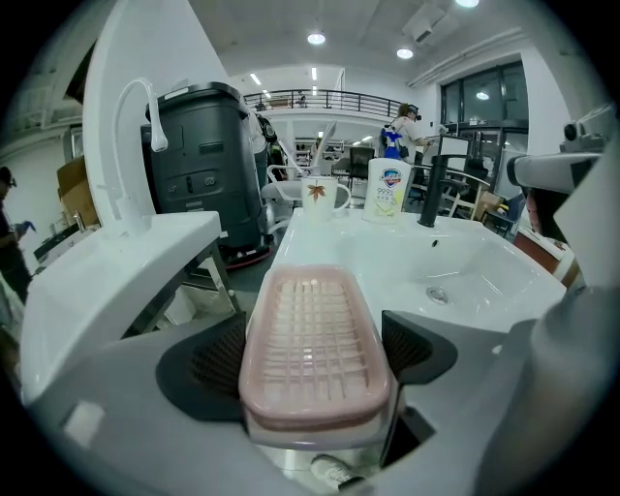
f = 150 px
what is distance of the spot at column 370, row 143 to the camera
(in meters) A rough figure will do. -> Estimated at 4.74 m.
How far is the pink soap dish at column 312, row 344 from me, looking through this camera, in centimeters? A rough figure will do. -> It's about 9 cm away.
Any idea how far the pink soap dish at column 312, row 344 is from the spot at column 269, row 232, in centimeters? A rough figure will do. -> 113 cm
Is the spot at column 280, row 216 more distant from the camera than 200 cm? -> nope
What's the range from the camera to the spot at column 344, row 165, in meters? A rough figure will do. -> 2.86 m.
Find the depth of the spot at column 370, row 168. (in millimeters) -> About 275 mm.
